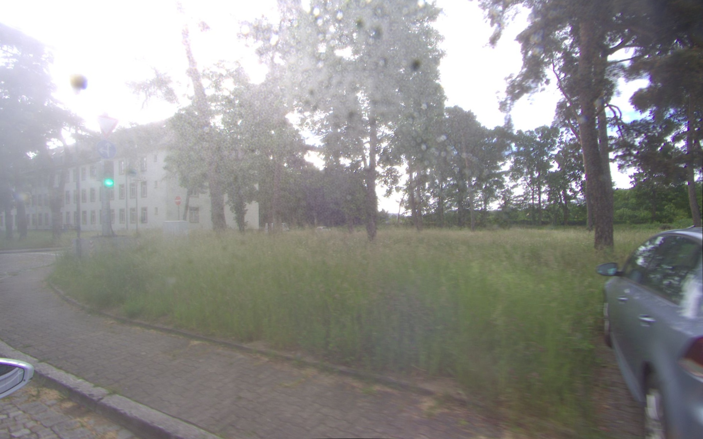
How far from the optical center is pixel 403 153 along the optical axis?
62.8ft

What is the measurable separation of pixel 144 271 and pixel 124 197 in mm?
56520

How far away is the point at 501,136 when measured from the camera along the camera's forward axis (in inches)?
304

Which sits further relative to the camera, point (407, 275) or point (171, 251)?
point (171, 251)

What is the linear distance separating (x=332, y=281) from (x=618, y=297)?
3.34 m

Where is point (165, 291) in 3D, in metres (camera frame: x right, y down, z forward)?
(-3.01, 1.01, 5.80)

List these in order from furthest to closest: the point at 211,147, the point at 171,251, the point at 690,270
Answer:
the point at 211,147 → the point at 171,251 → the point at 690,270

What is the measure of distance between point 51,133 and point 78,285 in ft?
81.2

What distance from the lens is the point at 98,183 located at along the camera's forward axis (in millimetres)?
57855

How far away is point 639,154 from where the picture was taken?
8467mm

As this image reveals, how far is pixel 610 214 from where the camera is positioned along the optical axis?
410 inches

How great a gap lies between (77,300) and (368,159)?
1775 cm

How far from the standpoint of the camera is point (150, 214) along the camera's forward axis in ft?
165

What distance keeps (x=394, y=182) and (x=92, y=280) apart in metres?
16.6

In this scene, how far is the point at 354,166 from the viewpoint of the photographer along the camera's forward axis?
19.7m

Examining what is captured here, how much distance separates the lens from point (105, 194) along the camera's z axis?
187 feet

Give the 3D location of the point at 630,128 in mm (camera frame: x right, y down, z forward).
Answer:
(7298, -2463, 9418)

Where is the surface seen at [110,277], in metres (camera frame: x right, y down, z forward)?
(-4.70, 0.96, 7.00)

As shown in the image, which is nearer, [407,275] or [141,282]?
[407,275]

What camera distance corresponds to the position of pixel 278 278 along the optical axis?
5092 mm

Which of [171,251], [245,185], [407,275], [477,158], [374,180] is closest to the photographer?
[407,275]

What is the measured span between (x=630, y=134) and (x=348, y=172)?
43.2 feet

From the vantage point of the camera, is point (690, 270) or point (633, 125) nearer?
point (690, 270)
